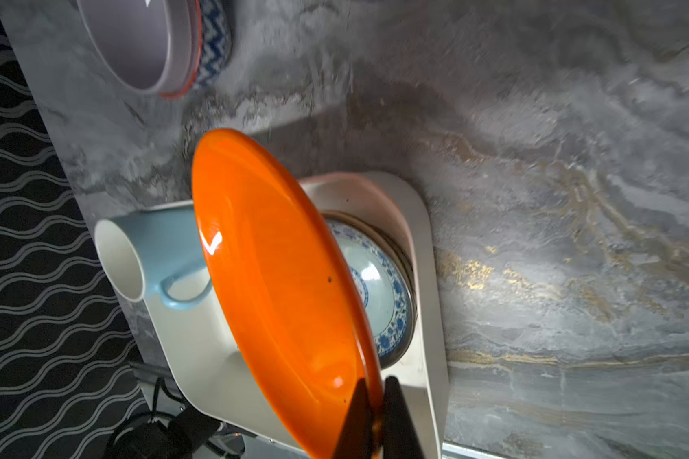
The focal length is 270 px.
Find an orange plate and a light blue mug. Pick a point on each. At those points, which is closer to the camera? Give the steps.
Orange plate: pixel (286, 290), depth ≈ 15.9 cm
Light blue mug: pixel (147, 243), depth ≈ 26.7 cm
Compare the depths: 15.9 < 26.7
Closer to the camera: orange plate
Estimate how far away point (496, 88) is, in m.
0.19
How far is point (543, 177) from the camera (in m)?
0.20
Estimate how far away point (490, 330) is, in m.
0.24
